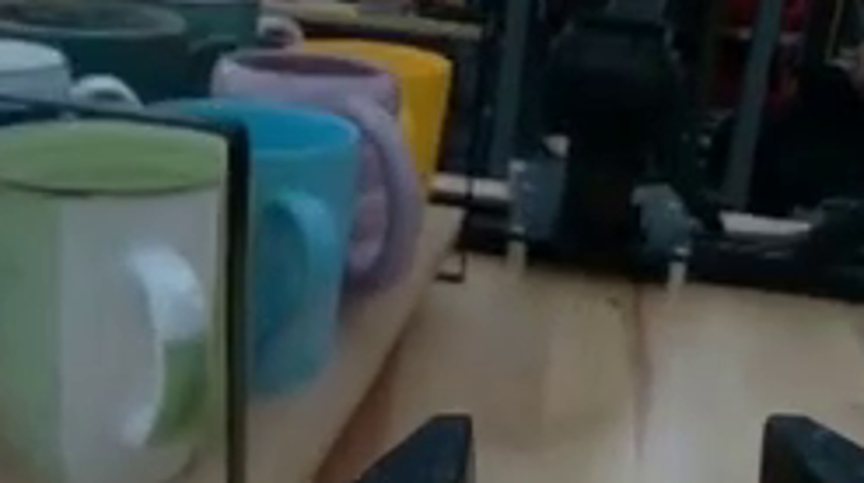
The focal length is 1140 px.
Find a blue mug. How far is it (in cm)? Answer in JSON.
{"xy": [306, 176], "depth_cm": 40.0}
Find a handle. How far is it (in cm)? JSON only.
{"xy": [173, 299], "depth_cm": 31.1}
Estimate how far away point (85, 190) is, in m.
0.308
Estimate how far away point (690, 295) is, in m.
0.729
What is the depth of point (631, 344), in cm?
63.9
